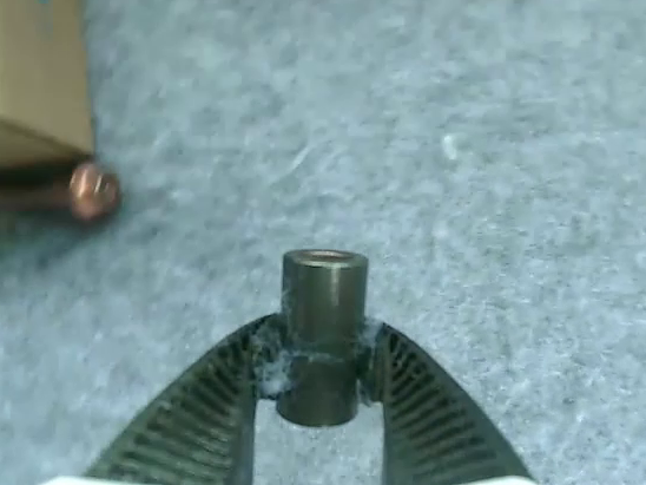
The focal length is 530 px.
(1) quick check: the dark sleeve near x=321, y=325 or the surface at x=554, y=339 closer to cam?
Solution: The dark sleeve near x=321, y=325.
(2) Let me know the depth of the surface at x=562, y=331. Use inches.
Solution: 7.1 inches.
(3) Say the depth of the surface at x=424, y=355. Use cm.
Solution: 11.0 centimetres.
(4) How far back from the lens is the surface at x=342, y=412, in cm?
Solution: 11.0 centimetres.
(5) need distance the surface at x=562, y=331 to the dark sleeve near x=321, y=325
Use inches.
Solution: 4.4 inches.
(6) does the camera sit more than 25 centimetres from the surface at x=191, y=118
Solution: No.
